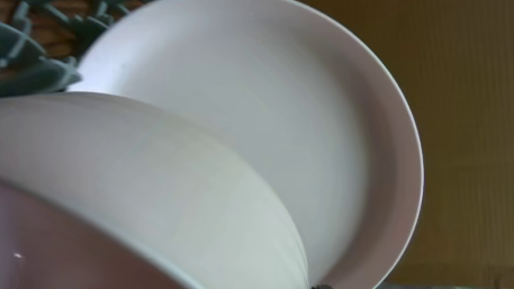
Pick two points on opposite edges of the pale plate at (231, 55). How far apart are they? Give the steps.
Physical span ≈ 16.0 cm
Edges: (144, 7), (414, 225)
Span in pixels = √((414 − 144)² + (225 − 7)²) = 347 px
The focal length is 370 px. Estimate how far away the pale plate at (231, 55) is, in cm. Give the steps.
Depth = focal length × physical span / span in pixels = 370 × 16.0 / 347 = 17.1 cm
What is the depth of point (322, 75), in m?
0.178
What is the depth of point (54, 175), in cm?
5.7
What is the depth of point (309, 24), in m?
0.160
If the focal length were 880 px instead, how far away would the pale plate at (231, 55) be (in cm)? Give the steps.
Depth = focal length × physical span / span in pixels = 880 × 16.0 / 347 = 40.6 cm
